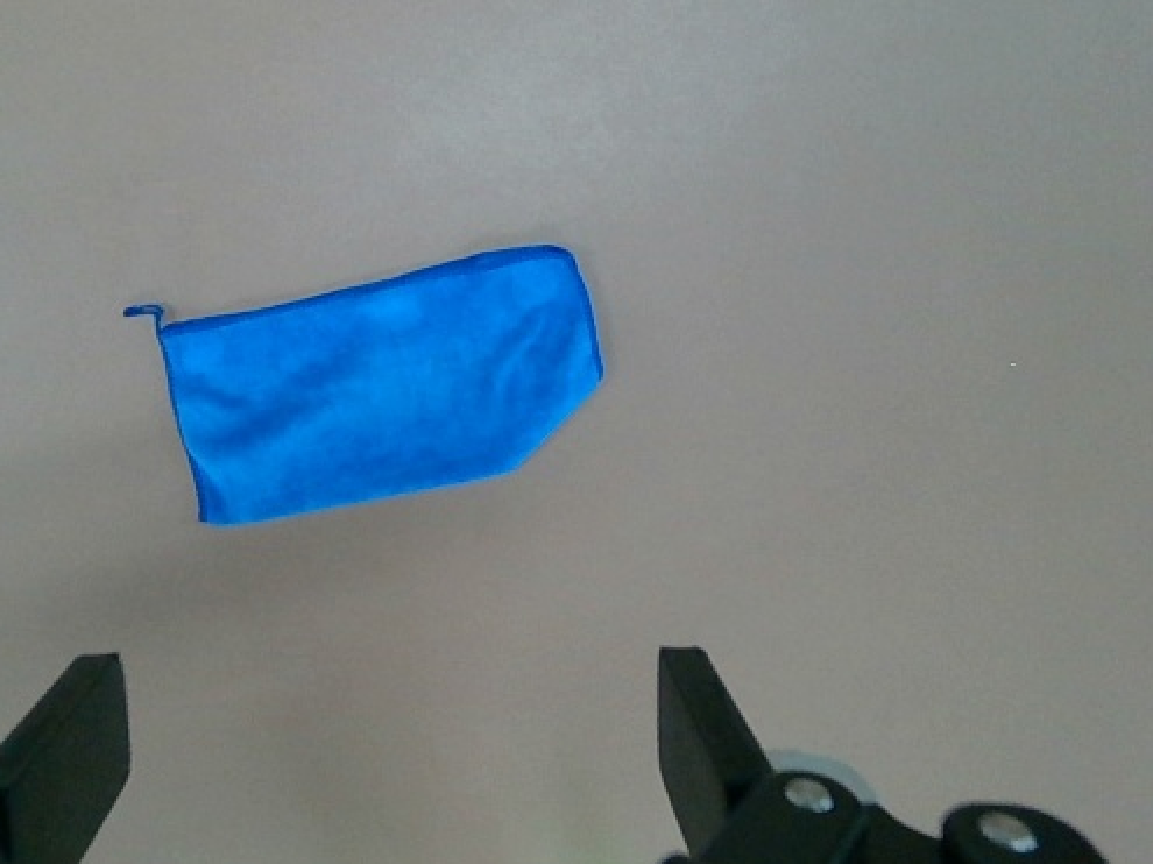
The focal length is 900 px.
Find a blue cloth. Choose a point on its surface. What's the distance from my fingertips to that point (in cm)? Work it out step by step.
Where the fingertips would meet: at (393, 667), depth ≈ 16.4 cm
Blue cloth: at (425, 380), depth ≈ 62.5 cm
Forward = object depth - fingertip depth = 62.5 - 16.4 = 46.1 cm
Right of the fingertips ≈ -0.9 cm
Down from the fingertips ≈ -3.1 cm
Straight-line distance = sqrt(forward^2 + right^2 + down^2) = sqrt(46.1^2 + (-0.9)^2 + (-3.1)^2) = 46.2 cm
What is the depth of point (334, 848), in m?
0.676
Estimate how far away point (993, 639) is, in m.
0.647
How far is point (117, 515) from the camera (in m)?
0.642
